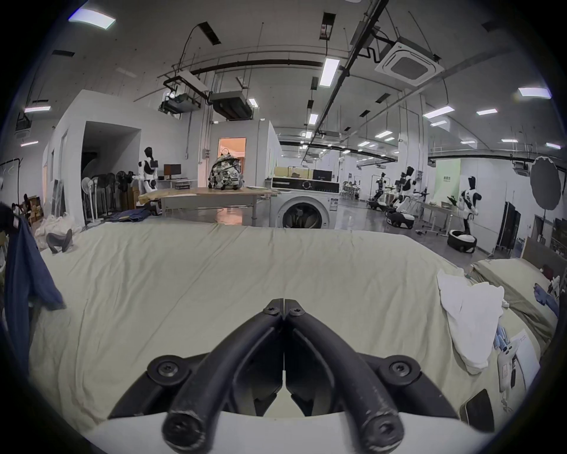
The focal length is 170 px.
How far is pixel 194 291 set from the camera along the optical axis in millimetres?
355

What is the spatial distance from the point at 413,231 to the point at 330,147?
17.822ft

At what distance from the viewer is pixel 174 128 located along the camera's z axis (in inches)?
177.03

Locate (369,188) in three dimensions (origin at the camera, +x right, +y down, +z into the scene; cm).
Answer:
(386.1, -172.4, 679.9)

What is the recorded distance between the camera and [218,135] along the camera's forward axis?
5.716 m

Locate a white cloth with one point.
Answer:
[470, 320]

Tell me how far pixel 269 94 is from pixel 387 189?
6.706m

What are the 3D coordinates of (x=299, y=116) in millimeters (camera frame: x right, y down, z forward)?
(762, -5224, 6777)

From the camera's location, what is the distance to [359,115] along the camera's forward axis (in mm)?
6637

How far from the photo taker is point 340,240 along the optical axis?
0.758 m

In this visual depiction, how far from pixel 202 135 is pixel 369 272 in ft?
22.074

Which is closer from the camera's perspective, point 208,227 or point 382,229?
point 208,227

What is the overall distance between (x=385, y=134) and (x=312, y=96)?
3.731 m

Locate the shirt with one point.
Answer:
(24, 275)

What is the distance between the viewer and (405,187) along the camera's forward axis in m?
3.369

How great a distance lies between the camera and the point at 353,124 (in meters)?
6.931

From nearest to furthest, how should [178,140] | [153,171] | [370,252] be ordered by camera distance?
[370,252] → [153,171] → [178,140]

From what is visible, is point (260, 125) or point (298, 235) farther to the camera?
point (260, 125)

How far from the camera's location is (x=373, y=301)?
355 mm
